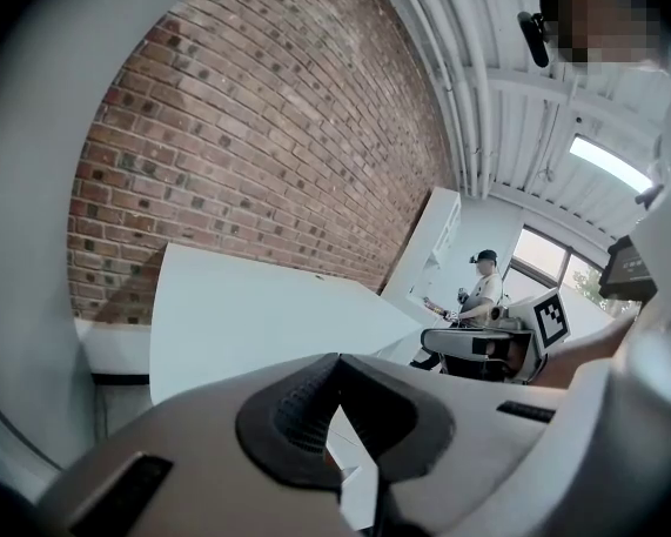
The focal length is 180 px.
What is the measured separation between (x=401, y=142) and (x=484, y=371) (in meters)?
1.44

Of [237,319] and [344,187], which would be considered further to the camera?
[344,187]

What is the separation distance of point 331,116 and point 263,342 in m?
0.97

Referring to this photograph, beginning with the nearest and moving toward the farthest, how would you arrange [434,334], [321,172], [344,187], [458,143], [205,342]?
[434,334], [205,342], [321,172], [344,187], [458,143]

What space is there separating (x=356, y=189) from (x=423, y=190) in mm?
1038

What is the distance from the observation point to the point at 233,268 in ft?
2.05

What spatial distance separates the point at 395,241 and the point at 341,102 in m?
1.26

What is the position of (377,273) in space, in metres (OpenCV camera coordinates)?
(0.415, 0.047, 1.718)

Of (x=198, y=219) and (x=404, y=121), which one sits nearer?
(x=198, y=219)

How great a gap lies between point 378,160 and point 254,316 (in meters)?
1.15

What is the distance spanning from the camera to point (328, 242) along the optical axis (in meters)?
1.08

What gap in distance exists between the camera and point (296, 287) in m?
0.77

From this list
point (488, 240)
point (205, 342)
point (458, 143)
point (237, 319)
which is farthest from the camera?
point (488, 240)

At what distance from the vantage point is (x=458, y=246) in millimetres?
2380

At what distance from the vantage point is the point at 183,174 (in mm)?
460

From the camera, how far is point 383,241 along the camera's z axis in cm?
152.9

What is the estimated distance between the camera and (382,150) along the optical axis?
3.357ft

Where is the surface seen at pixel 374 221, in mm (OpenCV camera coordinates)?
(292, -356, 1303)

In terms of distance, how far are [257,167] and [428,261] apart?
2.26 metres

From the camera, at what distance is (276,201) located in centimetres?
74.9

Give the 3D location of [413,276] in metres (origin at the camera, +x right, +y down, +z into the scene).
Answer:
(0.770, 0.082, 1.682)

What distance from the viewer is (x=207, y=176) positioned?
20.40 inches

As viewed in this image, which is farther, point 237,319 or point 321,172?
point 321,172
